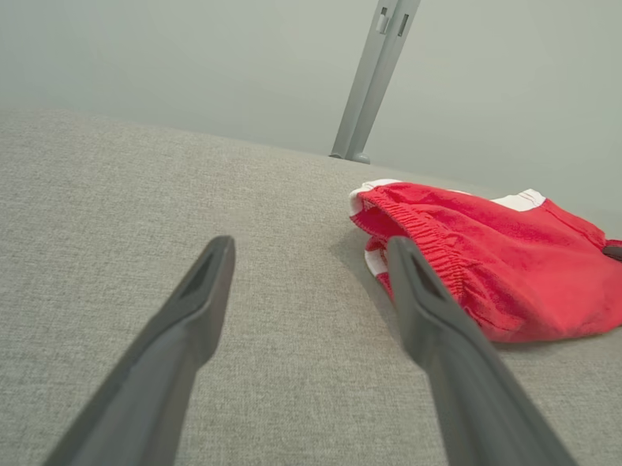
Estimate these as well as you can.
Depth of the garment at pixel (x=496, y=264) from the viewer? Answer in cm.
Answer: around 25.7cm
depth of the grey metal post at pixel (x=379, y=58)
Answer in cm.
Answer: around 67.5cm
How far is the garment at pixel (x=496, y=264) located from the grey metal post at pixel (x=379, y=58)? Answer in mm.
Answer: around 531mm
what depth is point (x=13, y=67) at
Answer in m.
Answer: around 0.592m
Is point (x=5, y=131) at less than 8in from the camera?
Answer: no
